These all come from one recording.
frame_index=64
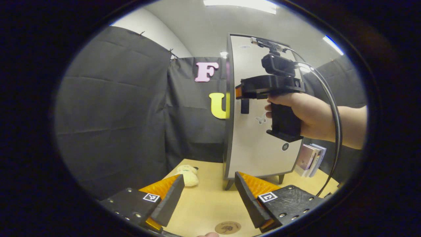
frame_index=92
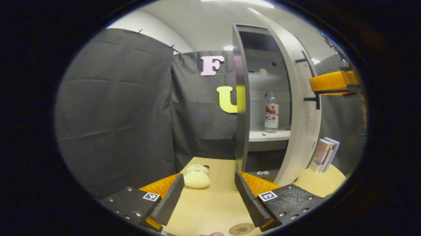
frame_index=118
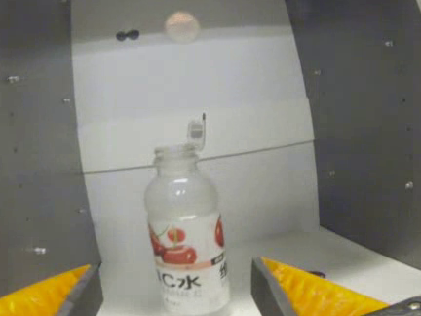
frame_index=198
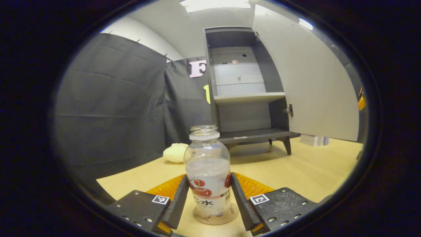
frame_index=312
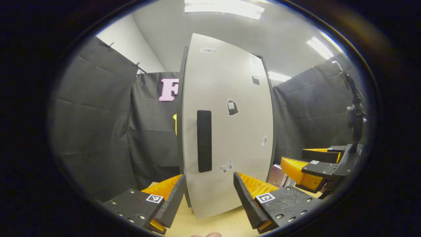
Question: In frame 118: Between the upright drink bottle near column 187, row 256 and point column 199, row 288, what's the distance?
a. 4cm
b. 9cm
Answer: a. 4cm

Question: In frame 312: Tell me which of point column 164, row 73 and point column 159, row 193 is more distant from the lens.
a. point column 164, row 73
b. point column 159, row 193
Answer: a. point column 164, row 73

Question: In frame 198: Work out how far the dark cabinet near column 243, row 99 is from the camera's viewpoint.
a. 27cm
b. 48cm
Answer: b. 48cm

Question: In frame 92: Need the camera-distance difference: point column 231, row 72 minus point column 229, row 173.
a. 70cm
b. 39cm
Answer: b. 39cm

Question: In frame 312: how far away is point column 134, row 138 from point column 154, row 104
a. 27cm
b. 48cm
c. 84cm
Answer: b. 48cm

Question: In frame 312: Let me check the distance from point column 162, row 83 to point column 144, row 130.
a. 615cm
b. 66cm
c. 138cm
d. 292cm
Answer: b. 66cm

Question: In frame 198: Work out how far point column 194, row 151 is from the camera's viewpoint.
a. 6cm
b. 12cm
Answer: b. 12cm

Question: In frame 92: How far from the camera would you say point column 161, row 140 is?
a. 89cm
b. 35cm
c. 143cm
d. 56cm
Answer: a. 89cm

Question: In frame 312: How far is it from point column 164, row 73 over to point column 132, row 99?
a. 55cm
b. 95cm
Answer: a. 55cm

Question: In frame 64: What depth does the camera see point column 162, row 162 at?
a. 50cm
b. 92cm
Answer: b. 92cm

